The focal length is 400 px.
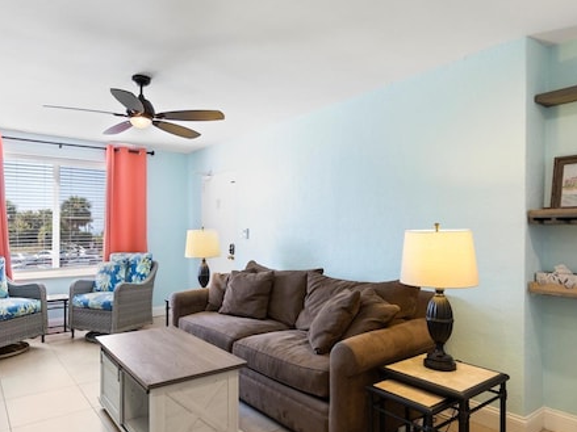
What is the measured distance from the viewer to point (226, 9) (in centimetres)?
219

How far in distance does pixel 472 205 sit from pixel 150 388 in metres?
2.34

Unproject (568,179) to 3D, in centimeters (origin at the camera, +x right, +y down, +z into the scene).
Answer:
(172, -22, 269)

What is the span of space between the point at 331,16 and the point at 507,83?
1243mm

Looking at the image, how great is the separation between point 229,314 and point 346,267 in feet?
3.76

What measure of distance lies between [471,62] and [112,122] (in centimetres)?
346

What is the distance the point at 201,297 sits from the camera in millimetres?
3837

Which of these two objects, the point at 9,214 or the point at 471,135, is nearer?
the point at 471,135

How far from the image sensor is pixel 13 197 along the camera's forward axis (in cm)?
460

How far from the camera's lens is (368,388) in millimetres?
2114

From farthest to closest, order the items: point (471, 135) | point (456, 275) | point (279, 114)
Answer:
point (279, 114) → point (471, 135) → point (456, 275)

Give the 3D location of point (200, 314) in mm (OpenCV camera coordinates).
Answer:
(-839, 932, 3639)

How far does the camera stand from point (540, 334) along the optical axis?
2729 mm

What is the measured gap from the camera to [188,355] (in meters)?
2.42

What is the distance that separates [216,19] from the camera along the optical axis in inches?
89.7

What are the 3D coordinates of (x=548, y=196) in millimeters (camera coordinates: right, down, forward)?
(1653, -118, 2764)

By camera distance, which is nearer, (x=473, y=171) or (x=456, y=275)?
(x=456, y=275)

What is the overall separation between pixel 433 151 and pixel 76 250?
14.8 ft

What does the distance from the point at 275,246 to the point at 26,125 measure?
3141 millimetres

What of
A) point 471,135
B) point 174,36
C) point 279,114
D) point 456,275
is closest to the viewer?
point 456,275

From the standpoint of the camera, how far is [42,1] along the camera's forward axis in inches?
79.1

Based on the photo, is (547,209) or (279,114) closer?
(547,209)

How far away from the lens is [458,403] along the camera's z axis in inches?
76.7
